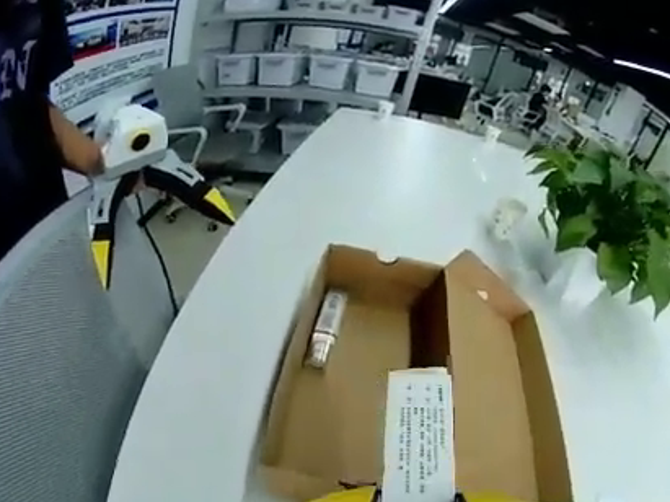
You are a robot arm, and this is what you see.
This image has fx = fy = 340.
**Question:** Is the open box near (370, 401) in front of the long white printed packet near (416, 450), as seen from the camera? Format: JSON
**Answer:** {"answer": false}

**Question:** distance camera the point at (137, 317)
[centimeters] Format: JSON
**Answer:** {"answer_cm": 39.4}

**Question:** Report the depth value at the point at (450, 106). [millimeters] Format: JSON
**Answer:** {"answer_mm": 2564}

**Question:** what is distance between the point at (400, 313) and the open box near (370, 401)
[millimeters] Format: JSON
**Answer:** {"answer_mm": 152}

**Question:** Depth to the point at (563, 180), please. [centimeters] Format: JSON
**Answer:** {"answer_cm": 49.5}

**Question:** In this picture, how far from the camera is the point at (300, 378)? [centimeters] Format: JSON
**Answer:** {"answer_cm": 37.3}

